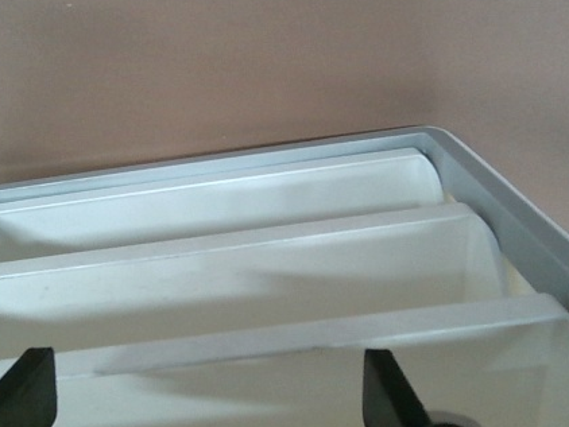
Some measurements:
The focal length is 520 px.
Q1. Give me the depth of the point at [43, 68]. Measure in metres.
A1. Roughly 0.267 m.

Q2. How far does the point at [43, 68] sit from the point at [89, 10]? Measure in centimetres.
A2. Roughly 4.1 cm.

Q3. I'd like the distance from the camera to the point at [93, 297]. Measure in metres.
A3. Roughly 0.231 m.

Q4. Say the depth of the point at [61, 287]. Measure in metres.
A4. Roughly 0.228 m.

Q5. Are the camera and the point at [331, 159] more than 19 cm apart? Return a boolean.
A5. True

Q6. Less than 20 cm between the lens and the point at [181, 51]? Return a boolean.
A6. False

